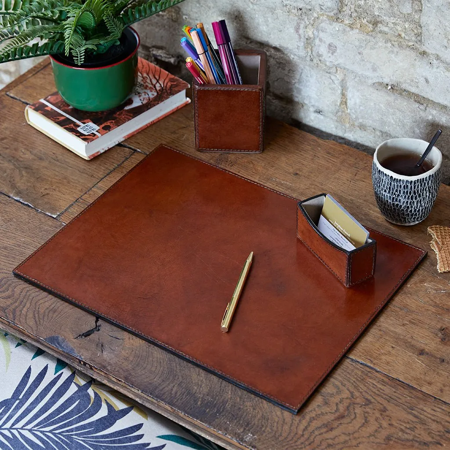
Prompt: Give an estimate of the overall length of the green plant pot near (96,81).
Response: 0.12 m

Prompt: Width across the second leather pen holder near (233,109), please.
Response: 0.11 m

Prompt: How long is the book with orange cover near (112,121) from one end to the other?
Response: 0.24 m

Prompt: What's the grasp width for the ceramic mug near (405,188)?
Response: 0.09 m

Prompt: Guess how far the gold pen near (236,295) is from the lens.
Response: 1.21 m

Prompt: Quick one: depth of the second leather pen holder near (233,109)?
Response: 1.38 m

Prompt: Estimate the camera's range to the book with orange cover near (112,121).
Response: 1.45 m

